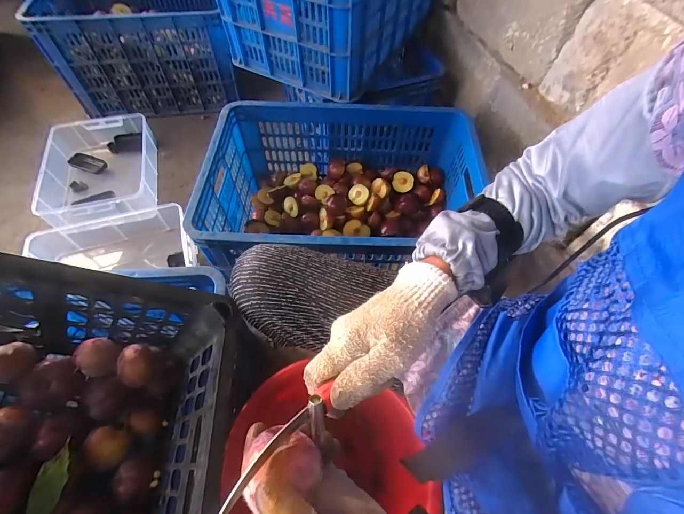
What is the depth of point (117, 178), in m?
0.877
